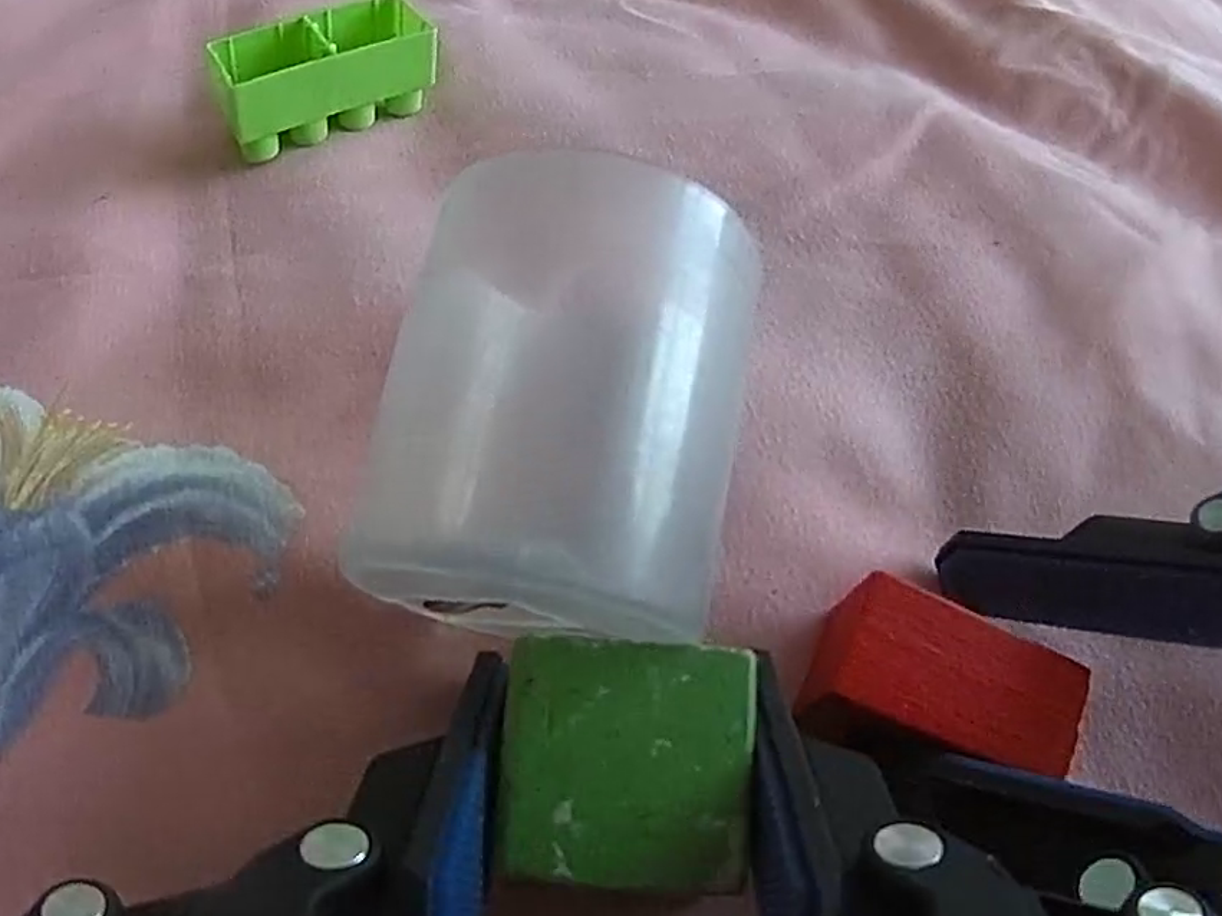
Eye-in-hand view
(1) If a sonar at the camera pinged, whose echo would come back last, the bright green toy brick @ column 325, row 73 or the translucent plastic cup?
Solution: the bright green toy brick
(2) In a copy of this image mirrored left-to-right, is the scuffed green block @ column 628, row 761 to the left or right of the bright green toy brick @ column 325, row 73?
Solution: left
(3) To put a marker next to the bright green toy brick @ column 325, row 73 on the side nearest the scuffed green block @ column 628, row 761, should it go on the right or left of the bright green toy brick @ column 325, row 73 in the photo?
Solution: right
(4) Suppose someone insists the bright green toy brick @ column 325, row 73 is not farther from the camera than the scuffed green block @ column 628, row 761. Are they right or wrong?
Solution: wrong
